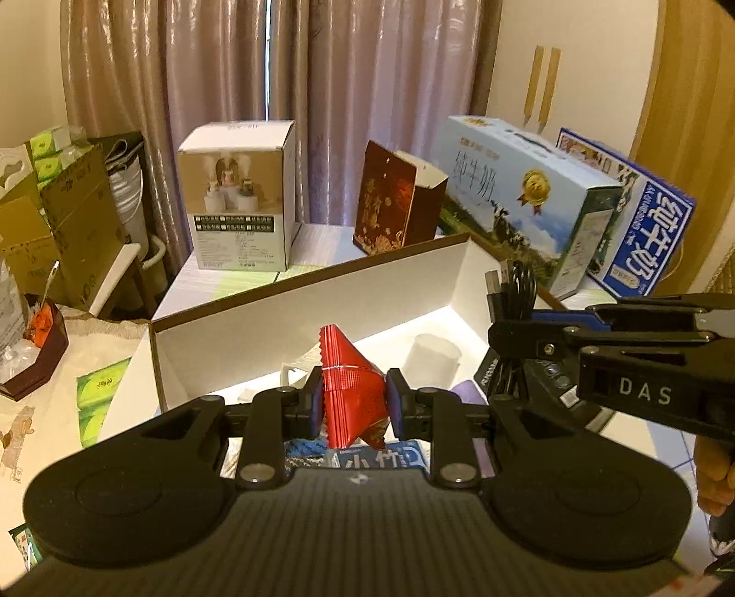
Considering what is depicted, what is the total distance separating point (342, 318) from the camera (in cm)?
34.8

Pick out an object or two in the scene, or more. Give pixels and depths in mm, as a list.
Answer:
- red foil packet [349,395]: 131 mm
- open brown box [321,294]: 313 mm
- white carton [238,198]: 393 mm
- translucent white cup [434,361]: 377 mm
- dark red carton [395,207]: 427 mm
- blue-and-white packet [381,457]: 250 mm

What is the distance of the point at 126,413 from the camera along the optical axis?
28.4 cm

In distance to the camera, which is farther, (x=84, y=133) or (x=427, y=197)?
(x=84, y=133)

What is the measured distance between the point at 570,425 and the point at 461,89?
4.433ft

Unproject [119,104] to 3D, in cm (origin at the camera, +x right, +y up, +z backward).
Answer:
(-106.0, 82.6, -106.9)

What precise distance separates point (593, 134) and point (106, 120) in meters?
1.82

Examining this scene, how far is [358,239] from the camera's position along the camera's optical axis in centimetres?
52.4

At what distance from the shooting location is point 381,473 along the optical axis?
2.40 inches

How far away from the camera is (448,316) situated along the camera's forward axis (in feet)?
1.42

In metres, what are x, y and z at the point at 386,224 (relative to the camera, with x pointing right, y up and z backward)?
(0.037, 0.090, -0.452)

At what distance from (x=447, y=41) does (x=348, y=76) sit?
403 mm

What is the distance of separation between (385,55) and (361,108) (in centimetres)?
23.0

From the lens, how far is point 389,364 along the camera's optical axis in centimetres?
37.0

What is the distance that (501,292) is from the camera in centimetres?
17.0

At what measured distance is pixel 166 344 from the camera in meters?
0.25

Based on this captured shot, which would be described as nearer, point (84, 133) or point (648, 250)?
point (648, 250)

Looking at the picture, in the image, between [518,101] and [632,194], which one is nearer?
[632,194]
